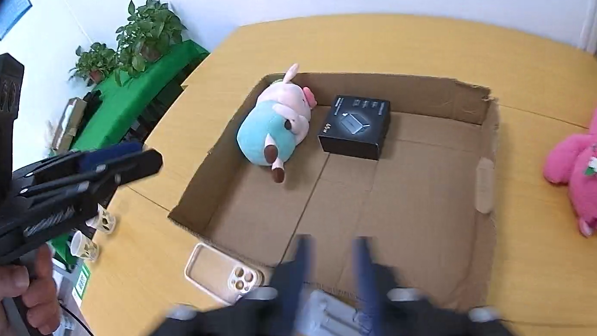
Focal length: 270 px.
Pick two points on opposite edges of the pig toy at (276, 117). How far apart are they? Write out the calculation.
Actual size ≈ 9.7 cm
Endpoints: (254, 106), (307, 133)
Apparent size = sqrt((307 - 254)^2 + (133 - 106)^2) = 59 px
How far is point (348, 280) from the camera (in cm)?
30.7
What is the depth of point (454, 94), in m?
0.38
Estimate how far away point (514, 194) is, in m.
0.32
